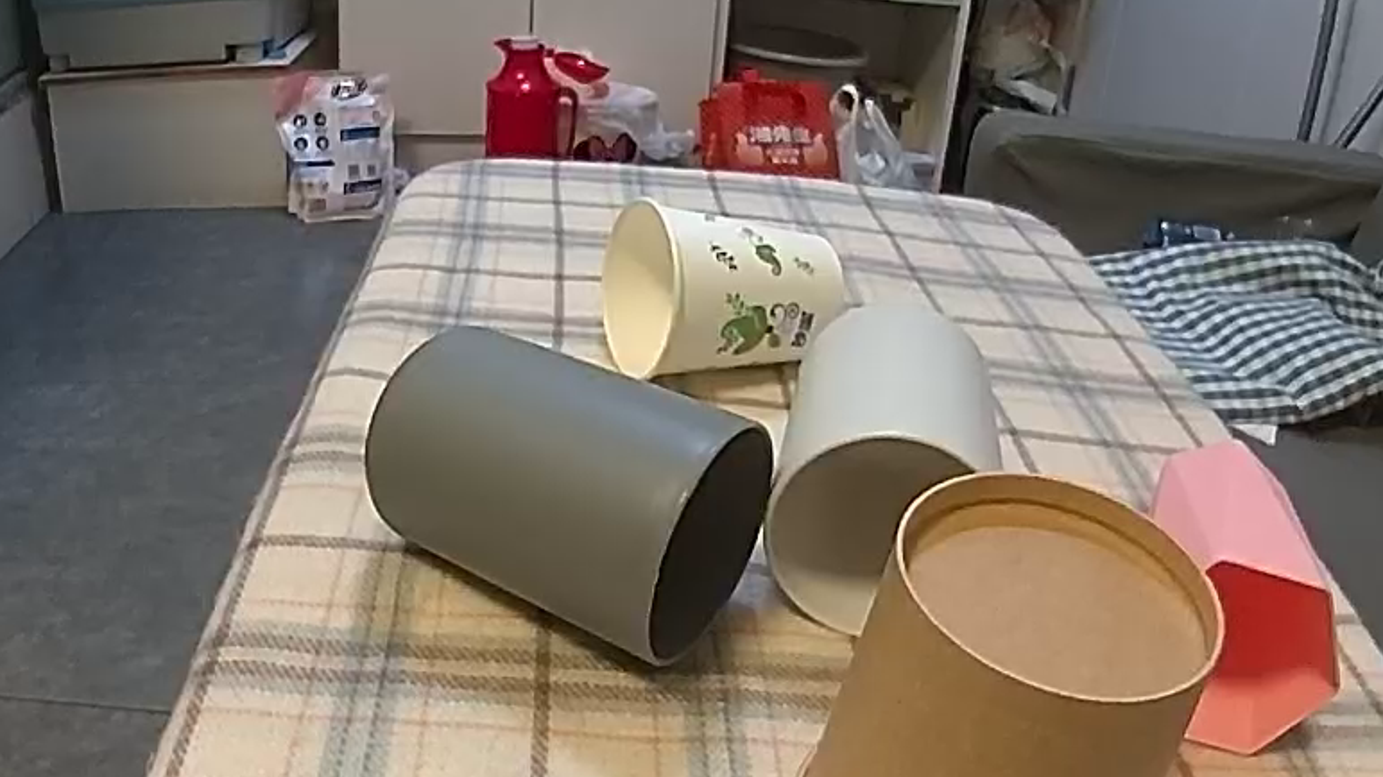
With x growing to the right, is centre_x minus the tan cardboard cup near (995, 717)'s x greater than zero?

No

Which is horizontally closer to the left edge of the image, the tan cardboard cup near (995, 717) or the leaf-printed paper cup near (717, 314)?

The leaf-printed paper cup

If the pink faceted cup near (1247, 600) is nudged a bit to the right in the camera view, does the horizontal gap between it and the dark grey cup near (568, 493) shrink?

No

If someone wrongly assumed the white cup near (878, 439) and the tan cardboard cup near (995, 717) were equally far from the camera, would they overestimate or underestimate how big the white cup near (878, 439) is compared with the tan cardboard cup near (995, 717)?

Underestimate

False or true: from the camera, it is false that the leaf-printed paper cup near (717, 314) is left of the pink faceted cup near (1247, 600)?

False

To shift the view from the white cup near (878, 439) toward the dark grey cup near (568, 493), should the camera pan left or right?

Left

